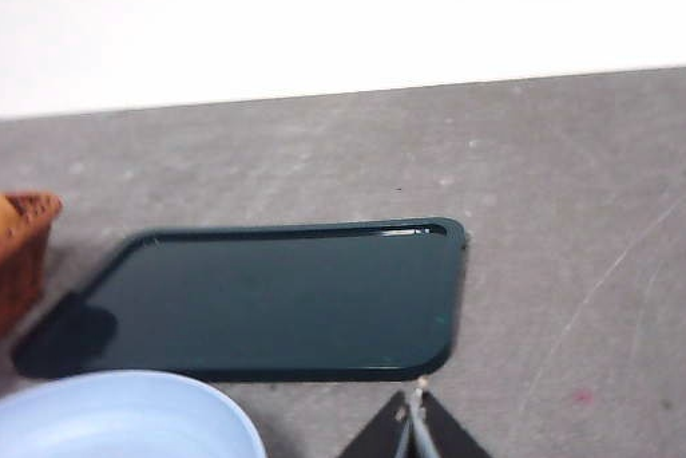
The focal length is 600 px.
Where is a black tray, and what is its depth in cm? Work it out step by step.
Pixel: (352, 299)
Opposite edges: (48, 313), (457, 297)
Apparent size = √((457 − 48)² + (313 − 297)²) = 409 px
Real size ≈ 27.1 cm
Distance from the camera = focal length × real size ÷ apparent size = 600 × 27.1 ÷ 409 = 39.8 cm
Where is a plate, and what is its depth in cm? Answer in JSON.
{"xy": [84, 453], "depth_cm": 30.6}
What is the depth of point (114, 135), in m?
0.739
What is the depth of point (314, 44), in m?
0.739
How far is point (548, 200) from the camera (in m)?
0.459
